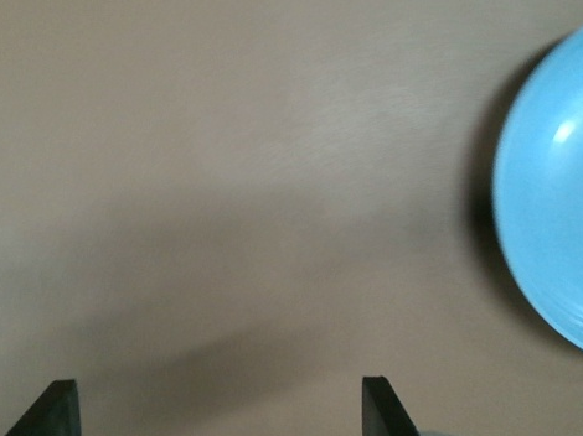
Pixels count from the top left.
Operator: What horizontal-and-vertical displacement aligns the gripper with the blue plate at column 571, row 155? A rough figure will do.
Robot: 190 mm to the right and 78 mm up
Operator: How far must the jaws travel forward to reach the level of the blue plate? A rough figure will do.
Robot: 110 mm
